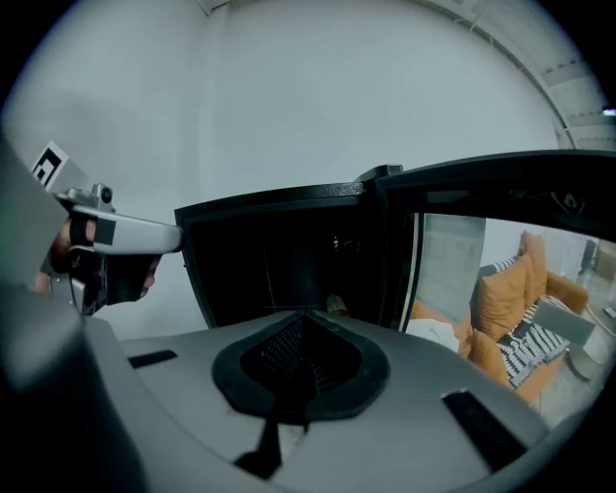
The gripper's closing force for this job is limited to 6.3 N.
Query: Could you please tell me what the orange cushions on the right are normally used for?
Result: Sitting or leaning on comfortably
Query: the depth at the spot at pixel (x=276, y=154)?
Result: about 50.2 cm
Query: what is distance of the matt black boxy fridge at pixel (x=280, y=261) to the camera
Result: about 53.8 cm
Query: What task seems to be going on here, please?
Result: Reaching into an open black unit
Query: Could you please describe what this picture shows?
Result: A wide-angle view from a gripper shows an open black box-like unit against a pale wall, with a hand holding another gripper device on the left and orange cushions on the right.
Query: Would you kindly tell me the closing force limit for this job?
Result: The closing force is limited to 6.3 N.
Query: Could you work out the distance between the spot at pixel (x=218, y=166) and the matt black boxy fridge at pixel (x=280, y=261)?
Result: about 48.5 cm
Query: Need depth of the spot at pixel (x=193, y=263) from the camera.
Result: about 23.8 cm
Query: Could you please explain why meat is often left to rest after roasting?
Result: Resting lets the juices settle back through the meat, so less is lost when it is carved.
